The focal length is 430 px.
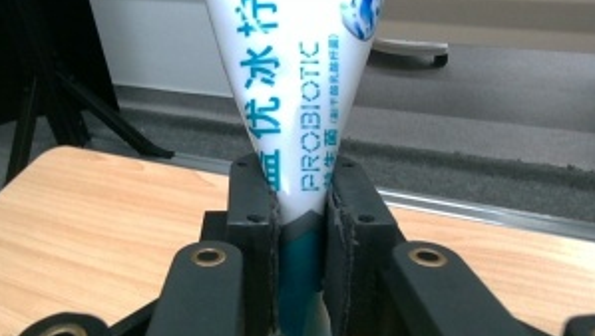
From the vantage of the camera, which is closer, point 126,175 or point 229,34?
point 229,34

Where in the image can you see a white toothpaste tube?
[291, 72]

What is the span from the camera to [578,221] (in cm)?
114.2

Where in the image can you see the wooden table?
(80, 221)

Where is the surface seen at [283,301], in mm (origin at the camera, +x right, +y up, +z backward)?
(-3, -28, -92)

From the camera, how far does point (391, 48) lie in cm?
167.3

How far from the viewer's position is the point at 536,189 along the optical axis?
122.4 centimetres

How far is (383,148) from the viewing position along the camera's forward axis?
1.367m

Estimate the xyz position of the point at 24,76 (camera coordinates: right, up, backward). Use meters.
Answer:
(-0.801, 0.269, -1.188)

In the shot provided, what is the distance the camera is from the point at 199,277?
65mm

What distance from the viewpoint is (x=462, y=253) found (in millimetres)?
359

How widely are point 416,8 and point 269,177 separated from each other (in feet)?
4.007

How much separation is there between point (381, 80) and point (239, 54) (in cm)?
164.9

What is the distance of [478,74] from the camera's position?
167.7cm

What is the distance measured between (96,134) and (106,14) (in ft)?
1.340

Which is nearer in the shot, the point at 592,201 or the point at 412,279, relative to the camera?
the point at 412,279

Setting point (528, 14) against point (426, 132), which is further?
point (426, 132)

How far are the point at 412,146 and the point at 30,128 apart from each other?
1178 millimetres

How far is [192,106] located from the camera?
5.133 ft
